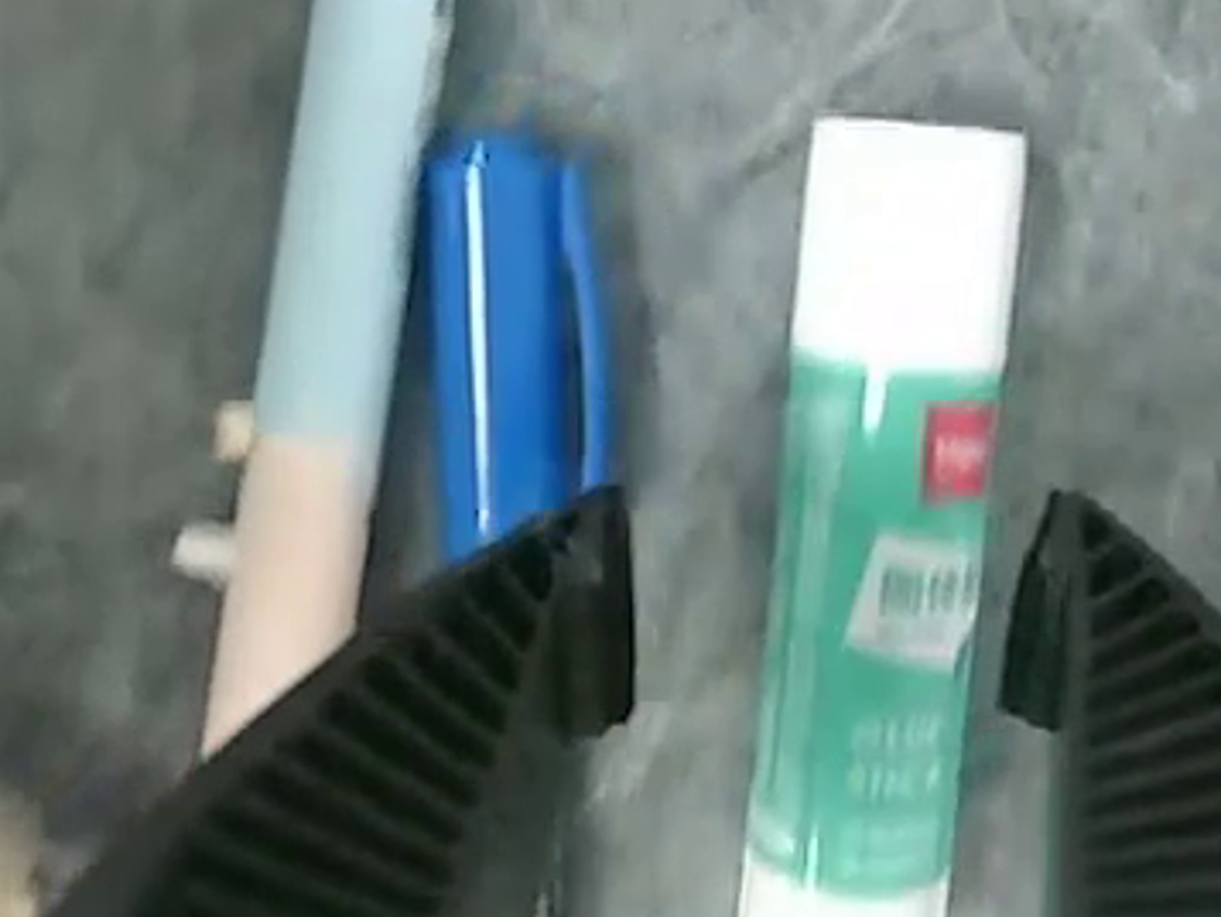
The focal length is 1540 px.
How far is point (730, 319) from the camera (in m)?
0.152
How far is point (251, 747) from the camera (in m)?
0.097
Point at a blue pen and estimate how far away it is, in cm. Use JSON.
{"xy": [518, 309], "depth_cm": 14.3}
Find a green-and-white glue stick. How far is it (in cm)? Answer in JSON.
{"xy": [914, 207], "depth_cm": 14.0}
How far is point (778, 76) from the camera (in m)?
0.151
